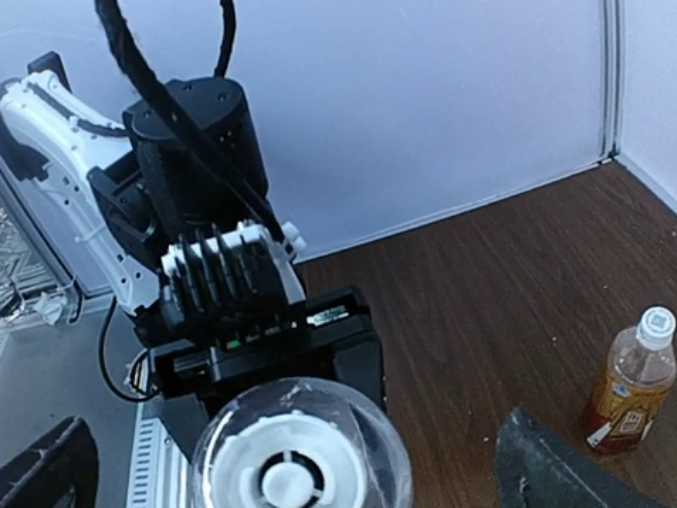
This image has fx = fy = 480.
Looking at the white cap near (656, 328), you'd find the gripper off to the left in this shot.
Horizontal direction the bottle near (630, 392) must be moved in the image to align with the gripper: left.
